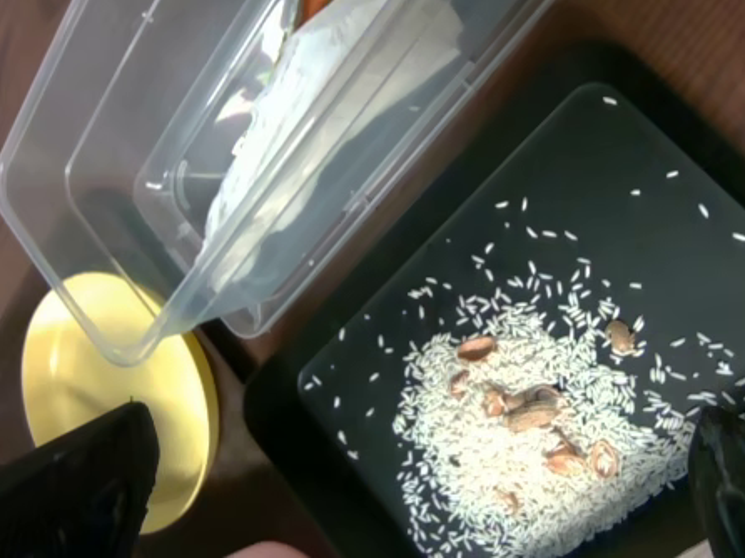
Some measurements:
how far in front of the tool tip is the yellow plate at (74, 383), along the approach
25.9cm

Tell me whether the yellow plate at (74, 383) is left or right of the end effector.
left

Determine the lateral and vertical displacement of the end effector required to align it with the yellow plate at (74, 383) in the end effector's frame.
26.3cm left / 18.9cm down

